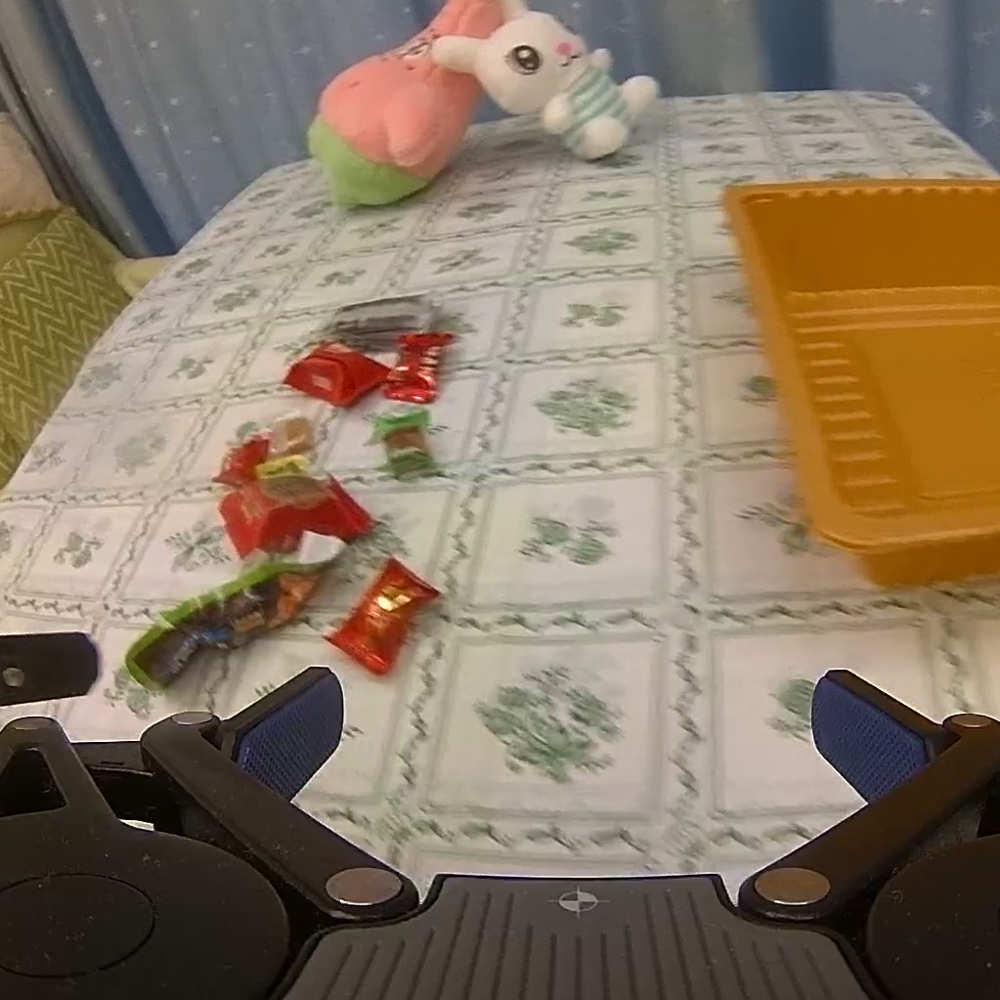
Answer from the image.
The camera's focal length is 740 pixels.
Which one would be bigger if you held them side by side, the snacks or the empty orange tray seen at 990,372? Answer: empty orange tray
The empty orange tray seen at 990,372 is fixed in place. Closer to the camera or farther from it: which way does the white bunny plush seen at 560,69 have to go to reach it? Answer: closer
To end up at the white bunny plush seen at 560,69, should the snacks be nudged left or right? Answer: right
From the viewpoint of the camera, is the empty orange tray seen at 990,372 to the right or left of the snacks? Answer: right
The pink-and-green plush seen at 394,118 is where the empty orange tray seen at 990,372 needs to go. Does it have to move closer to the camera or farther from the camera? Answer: farther
